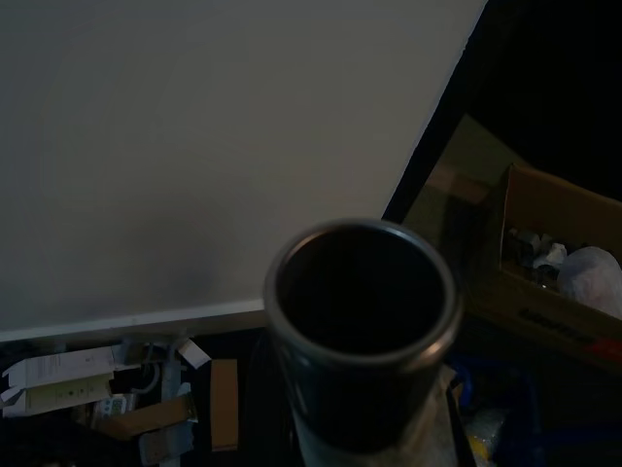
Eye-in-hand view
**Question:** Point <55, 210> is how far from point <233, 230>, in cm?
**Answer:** 17.8 centimeters.

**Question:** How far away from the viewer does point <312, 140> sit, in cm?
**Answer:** 36.2 centimeters.

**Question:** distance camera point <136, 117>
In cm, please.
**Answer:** 30.5 centimeters.

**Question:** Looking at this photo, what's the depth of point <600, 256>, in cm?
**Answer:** 74.0 centimeters.

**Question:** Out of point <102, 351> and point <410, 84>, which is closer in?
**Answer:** Point <410, 84>.

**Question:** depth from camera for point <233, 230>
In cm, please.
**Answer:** 45.4 centimeters.

